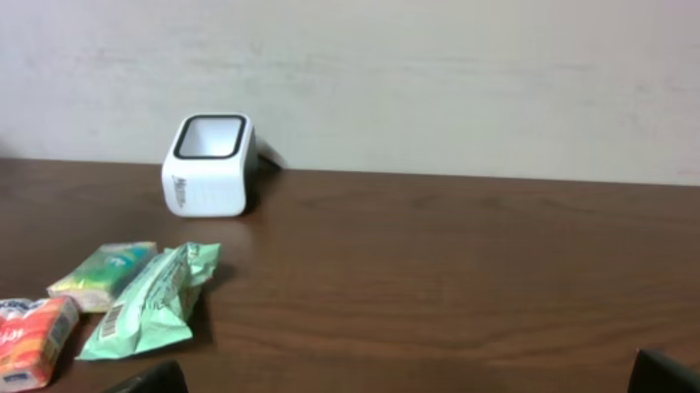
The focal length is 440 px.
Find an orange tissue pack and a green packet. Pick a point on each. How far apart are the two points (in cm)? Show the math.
Orange tissue pack: pixel (24, 326), depth ≈ 29.6 cm
Green packet: pixel (143, 322), depth ≈ 29.8 cm
Offset in the image plane ≈ 8.1 cm
Depth offset = 29.8 - 29.6 = 0.2 cm
Distance = √(offset in the image plane² + depth offset²) = √(8.1² + 0.2²) = 8.1 cm
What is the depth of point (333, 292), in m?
0.38
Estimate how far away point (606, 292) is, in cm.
39.2
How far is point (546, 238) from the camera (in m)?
0.47
